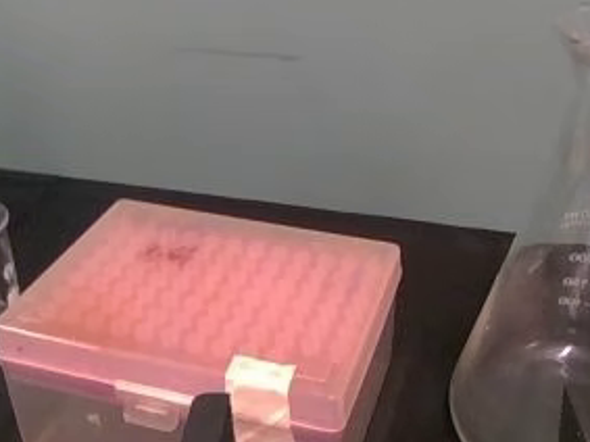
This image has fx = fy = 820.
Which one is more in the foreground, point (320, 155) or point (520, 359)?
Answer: Point (520, 359) is closer to the camera.
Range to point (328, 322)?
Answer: It's 10.5 inches away.
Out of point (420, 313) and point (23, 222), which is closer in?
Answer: Point (420, 313) is in front.
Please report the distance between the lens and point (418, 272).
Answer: About 14.5 inches.
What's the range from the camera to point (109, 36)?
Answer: 27.7 inches.
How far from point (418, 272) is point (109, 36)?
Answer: I get 17.2 inches.
